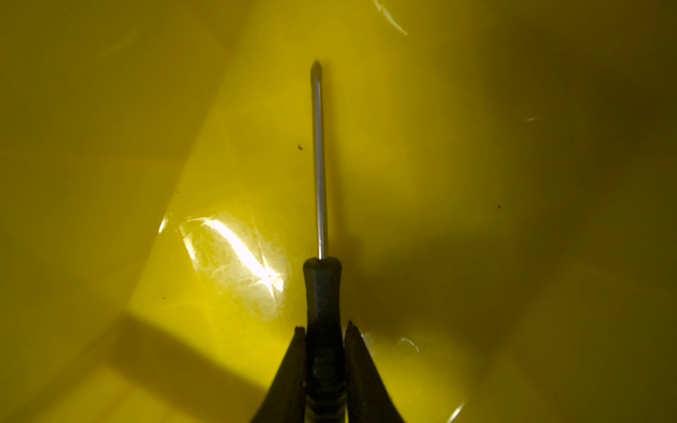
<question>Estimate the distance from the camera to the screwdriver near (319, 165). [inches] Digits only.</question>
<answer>3.6</answer>
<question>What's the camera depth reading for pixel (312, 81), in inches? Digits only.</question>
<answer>3.8</answer>
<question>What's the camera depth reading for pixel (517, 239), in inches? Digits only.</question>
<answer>4.1</answer>
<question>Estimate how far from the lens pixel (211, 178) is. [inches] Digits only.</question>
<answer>4.1</answer>
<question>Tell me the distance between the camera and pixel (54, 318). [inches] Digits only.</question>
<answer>3.2</answer>
